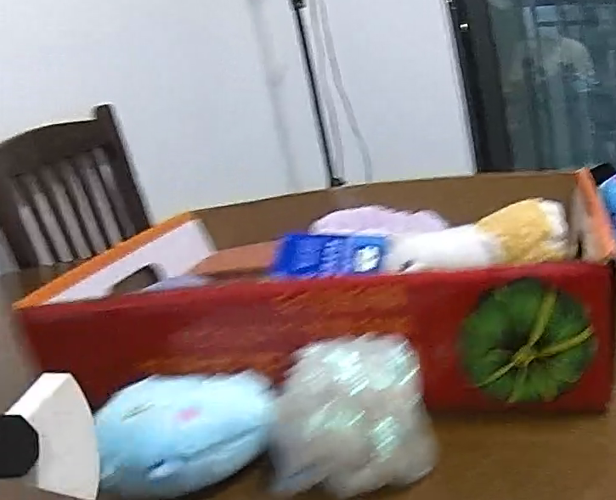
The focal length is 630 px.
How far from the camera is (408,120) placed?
1910mm

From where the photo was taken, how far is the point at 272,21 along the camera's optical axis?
1.968 metres

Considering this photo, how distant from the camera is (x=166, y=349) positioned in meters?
0.317

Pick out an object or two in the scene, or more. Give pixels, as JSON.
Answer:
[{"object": "red box", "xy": [312, 333]}]

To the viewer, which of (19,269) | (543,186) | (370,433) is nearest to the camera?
(370,433)

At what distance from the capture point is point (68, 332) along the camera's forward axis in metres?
0.337

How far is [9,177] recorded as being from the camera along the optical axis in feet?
3.277

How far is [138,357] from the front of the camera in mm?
326

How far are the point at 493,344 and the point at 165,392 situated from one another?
0.474ft

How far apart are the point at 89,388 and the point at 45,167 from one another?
2.829 ft

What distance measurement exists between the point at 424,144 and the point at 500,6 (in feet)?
1.746

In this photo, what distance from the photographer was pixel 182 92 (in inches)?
63.57

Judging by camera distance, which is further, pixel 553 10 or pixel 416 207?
pixel 553 10

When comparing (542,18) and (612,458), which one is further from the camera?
(542,18)

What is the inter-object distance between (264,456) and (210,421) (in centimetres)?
3.8

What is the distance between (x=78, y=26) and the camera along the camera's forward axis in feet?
4.151

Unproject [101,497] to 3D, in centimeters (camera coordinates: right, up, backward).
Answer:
(-9.7, -11.1, -26.5)

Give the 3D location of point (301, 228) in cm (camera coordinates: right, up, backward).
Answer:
(-0.6, 1.8, -52.0)
